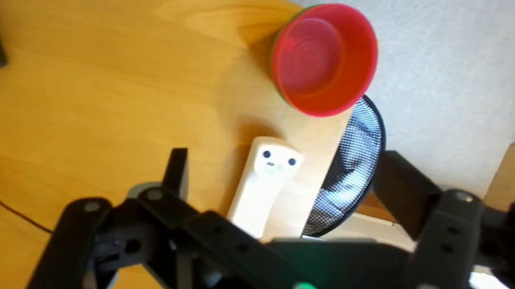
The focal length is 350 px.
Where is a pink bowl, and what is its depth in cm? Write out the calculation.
Location: (324, 60)
Opposite edges: (324, 4), (324, 116)
Span in pixels = 116 − 4 = 112 px
True span ≈ 11.9 cm
Depth = focal length × true span ÷ span in pixels = 350 × 11.9 ÷ 112 = 37.2 cm
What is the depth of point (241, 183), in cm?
43.5
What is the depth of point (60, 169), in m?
0.408
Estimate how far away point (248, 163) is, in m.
0.430
